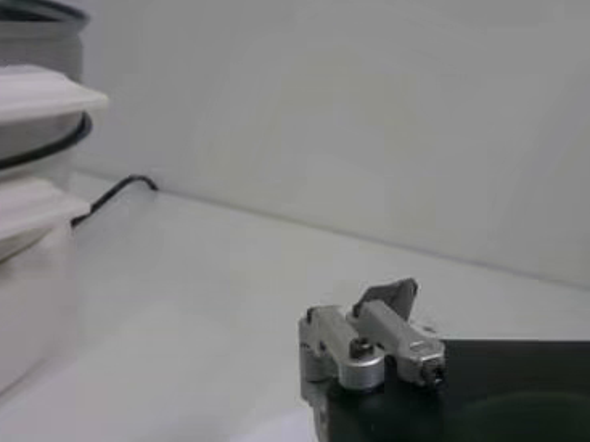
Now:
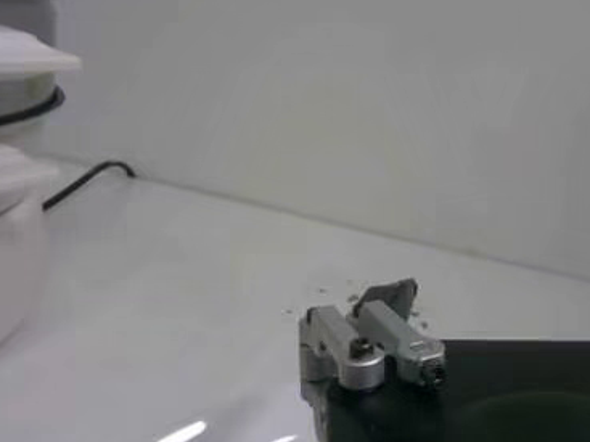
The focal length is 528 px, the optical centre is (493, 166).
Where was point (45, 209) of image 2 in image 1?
[74, 228]
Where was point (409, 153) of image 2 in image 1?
[425, 167]
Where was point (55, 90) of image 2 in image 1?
[83, 118]
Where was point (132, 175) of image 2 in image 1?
[155, 189]
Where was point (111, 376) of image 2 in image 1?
[138, 399]
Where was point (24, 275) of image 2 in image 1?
[55, 300]
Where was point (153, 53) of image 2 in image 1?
[174, 71]
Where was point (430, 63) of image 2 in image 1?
[445, 79]
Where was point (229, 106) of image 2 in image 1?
[248, 122]
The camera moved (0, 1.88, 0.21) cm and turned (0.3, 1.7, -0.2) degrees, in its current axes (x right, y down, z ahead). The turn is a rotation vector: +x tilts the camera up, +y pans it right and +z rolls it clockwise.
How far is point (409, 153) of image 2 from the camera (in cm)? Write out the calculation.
Match in image 1: (425, 167)
Lens distortion: small
Corrected for the turn = (425, 167) rotated by (-0.3, -1.7, 0.2) degrees = (409, 170)
Disparity in y = 170 - 153 = 17 px
Pixels from centre = 170 - 166 = 4 px
Depth = (focal length · move down - pixels from centre · move ahead) / disparity = (528 · 1.88 - 4 · 0.21) / 17 = (992.64 - 0.84) / 17 = 991.8 / 17 = 58.3 cm
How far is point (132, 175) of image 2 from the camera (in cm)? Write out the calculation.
Match in image 1: (155, 189)
Lens distortion: small
Corrected for the turn = (155, 189) rotated by (-0.3, -1.7, 0.2) degrees = (132, 191)
Disparity in y = 191 - 175 = 16 px
Pixels from centre = 191 - 166 = 25 px
Depth = (focal length · move down - pixels from centre · move ahead) / disparity = (528 · 1.88 - 25 · 0.21) / 16 = (992.64 - 5.25) / 16 = 987.39 / 16 = 61.7 cm
